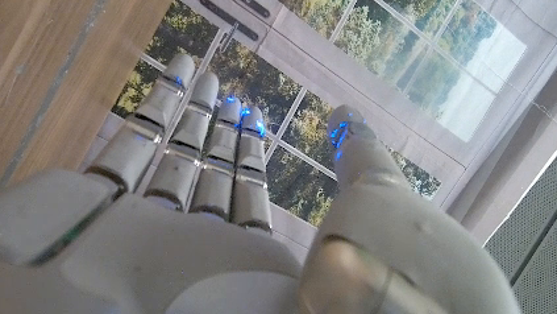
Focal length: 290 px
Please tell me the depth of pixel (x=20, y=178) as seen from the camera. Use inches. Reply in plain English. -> 12.3 in, roughly.
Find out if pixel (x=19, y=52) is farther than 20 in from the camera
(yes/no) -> no
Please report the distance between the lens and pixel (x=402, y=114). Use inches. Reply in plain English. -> Maybe 26.3 in.
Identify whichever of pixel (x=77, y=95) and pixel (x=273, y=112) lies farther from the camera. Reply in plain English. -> pixel (x=273, y=112)
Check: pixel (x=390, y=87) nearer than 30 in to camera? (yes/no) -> yes
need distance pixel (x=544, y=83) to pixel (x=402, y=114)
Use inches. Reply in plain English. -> 13.5 in or so.
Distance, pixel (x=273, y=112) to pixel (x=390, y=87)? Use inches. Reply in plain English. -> That's roughly 10.2 in.
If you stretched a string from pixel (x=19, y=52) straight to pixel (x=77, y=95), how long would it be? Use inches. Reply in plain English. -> Around 5.8 in.
